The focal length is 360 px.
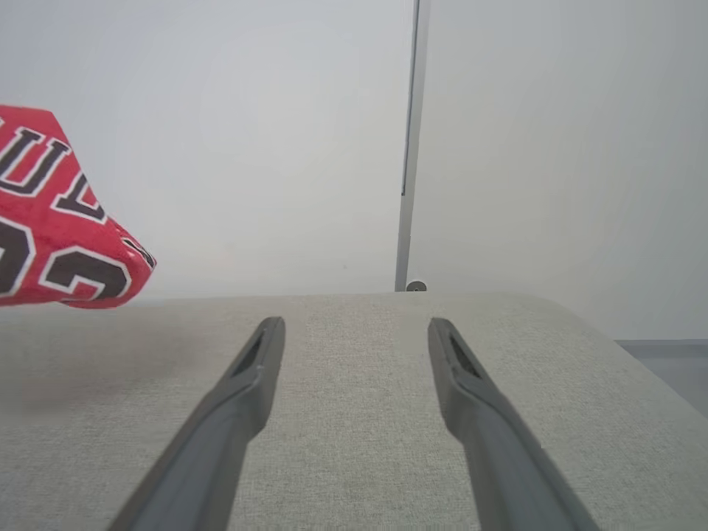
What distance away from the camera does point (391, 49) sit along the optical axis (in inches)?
22.07

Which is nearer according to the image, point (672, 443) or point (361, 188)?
point (672, 443)

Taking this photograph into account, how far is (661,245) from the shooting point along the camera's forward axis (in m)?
0.745

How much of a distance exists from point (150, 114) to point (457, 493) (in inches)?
25.45

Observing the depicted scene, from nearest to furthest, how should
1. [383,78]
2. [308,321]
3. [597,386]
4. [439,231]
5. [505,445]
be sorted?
[505,445] → [597,386] → [308,321] → [383,78] → [439,231]

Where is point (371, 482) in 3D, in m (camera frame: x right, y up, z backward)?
(0.011, -0.143, -0.238)

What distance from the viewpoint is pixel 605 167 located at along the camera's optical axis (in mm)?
676

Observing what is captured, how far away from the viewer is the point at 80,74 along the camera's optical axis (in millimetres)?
535

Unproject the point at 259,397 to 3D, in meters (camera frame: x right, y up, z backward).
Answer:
(-0.022, -0.031, -0.084)

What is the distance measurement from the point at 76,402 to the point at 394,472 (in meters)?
0.258

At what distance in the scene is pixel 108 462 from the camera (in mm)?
241

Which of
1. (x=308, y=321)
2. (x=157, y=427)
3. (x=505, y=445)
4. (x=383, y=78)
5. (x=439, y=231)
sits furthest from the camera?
(x=439, y=231)

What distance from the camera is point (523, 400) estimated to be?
1.021 feet

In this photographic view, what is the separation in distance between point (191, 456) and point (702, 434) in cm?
39.2

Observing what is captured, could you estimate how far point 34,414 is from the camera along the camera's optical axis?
0.274 meters

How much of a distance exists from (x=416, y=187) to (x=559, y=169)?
269 mm

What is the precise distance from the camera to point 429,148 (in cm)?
64.3

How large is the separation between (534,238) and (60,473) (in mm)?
769

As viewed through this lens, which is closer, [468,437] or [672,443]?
[468,437]

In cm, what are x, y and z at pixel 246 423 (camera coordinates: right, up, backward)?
(-2.4, -3.5, -8.0)

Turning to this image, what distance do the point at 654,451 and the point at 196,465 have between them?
0.341m

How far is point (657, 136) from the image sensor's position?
656 mm
